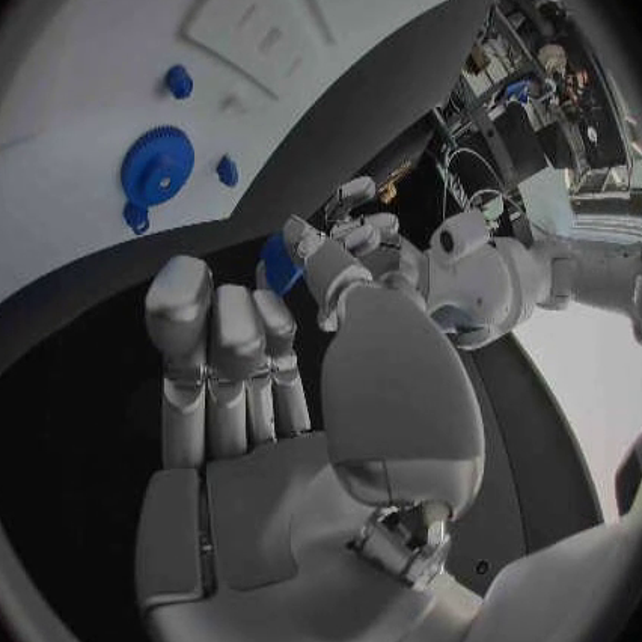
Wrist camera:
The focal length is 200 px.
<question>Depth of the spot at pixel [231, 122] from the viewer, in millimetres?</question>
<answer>Roughly 136 millimetres</answer>
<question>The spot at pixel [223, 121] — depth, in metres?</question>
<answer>Roughly 0.128 metres</answer>
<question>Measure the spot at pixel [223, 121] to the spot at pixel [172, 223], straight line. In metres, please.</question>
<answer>Roughly 0.113 metres</answer>
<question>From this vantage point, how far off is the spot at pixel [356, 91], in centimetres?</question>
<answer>Roughly 20.6 centimetres</answer>
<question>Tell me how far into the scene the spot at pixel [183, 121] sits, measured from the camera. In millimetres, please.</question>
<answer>Roughly 99 millimetres</answer>
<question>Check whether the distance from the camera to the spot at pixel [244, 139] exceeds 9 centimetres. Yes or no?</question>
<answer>Yes</answer>
